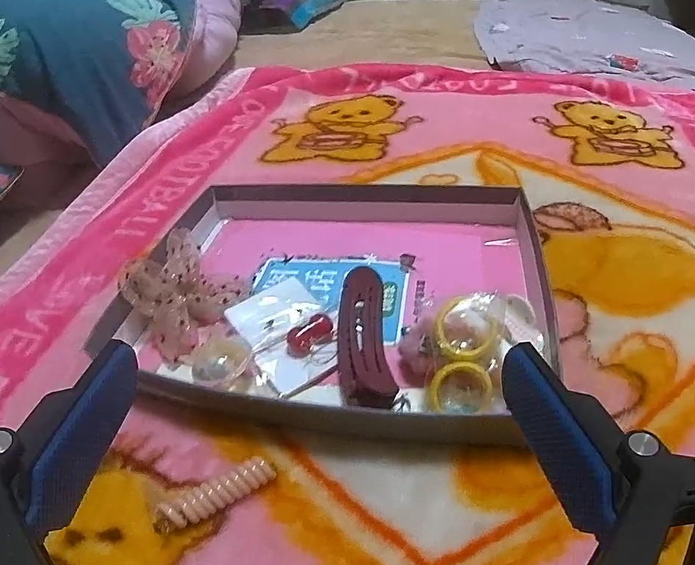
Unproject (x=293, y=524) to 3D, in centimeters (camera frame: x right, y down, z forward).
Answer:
(-2.6, 13.1, 21.7)

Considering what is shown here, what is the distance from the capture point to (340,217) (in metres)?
0.42

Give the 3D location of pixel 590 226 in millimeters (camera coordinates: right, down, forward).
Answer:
(229, -45, 379)

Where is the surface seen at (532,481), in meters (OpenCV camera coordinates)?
(0.103, 0.114, 0.222)

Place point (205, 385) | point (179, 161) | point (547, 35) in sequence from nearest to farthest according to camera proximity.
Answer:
point (205, 385)
point (179, 161)
point (547, 35)

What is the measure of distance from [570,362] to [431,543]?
0.15 meters

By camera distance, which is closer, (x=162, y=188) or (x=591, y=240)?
(x=591, y=240)

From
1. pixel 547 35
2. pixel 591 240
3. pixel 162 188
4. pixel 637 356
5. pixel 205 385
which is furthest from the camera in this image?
pixel 547 35

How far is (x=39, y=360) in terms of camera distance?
12.46 inches

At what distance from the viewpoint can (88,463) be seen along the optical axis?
8.0 cm

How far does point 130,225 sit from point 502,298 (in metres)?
0.40

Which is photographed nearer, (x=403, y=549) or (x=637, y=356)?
(x=403, y=549)

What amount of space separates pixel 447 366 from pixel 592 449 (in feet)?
0.59

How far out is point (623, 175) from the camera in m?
0.43

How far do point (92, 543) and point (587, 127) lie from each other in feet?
2.22

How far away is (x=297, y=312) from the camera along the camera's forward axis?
32.2cm

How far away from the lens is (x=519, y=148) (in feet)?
1.65

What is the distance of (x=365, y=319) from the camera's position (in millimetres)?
305

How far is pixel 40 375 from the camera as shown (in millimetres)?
303

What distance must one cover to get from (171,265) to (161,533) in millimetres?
210

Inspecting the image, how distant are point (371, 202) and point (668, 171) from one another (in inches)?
14.49

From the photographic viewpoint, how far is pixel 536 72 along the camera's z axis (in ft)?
2.17

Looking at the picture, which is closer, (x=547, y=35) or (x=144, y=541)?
(x=144, y=541)
